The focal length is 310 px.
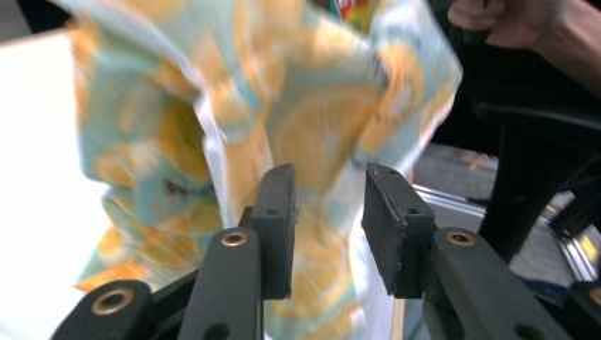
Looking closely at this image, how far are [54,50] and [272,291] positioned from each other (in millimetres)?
498

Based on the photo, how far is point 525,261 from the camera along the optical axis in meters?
1.09

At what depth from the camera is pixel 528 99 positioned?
0.35m

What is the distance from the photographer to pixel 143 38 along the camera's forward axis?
0.268ft

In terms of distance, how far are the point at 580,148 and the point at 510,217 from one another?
0.441 feet

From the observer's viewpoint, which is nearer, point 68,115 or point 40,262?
point 40,262

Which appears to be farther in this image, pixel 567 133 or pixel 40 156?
pixel 567 133

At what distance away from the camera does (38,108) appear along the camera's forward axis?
30.6cm

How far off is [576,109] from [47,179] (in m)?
0.51

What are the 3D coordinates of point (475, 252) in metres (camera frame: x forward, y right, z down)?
(0.061, 0.035, 0.017)

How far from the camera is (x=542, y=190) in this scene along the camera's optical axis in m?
0.40

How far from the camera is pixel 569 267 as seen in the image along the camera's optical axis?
1.09 m

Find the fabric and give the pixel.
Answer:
(319,142)

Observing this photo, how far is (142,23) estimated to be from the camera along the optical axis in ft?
0.26

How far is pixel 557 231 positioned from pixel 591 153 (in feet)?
3.65

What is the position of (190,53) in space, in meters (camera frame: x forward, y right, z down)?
(0.080, -0.029, -0.031)

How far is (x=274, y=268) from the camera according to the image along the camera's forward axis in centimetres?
7.3

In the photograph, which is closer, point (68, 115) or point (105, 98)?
point (105, 98)
